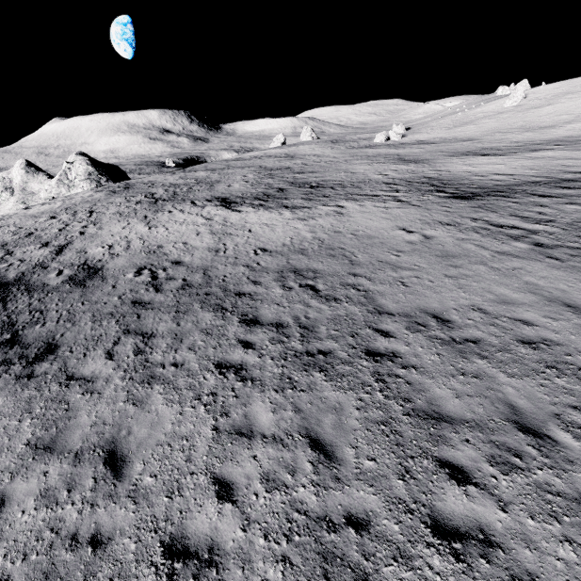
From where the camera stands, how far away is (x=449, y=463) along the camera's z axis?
5.45m

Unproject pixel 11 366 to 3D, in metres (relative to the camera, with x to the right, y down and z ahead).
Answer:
(-8.28, 2.26, 8.92)

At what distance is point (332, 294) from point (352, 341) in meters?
2.87

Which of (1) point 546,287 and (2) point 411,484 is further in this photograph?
(1) point 546,287

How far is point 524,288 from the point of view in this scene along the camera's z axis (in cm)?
1056

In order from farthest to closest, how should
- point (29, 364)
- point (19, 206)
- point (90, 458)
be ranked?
1. point (19, 206)
2. point (29, 364)
3. point (90, 458)

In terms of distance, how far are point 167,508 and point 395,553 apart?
3741mm

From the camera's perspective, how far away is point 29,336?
10303 millimetres

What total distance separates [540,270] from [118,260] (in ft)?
64.4

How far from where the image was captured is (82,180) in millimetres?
46859

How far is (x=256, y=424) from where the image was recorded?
21.3 feet

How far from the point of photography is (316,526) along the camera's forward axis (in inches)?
187

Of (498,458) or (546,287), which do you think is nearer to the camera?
(498,458)

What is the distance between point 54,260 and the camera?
56.3 feet

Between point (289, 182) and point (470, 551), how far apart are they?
1408 inches

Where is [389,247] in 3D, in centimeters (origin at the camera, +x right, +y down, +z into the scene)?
(491, -216, 1500)

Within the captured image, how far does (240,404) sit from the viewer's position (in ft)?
23.0

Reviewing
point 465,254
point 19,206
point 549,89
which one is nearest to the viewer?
point 465,254

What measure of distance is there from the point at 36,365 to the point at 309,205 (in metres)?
20.0

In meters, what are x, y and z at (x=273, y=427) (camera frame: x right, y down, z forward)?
(-0.36, 2.92, 6.39)

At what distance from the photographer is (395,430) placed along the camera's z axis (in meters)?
6.11

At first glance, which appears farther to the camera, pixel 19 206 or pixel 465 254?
pixel 19 206

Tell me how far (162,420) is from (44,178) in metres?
58.0
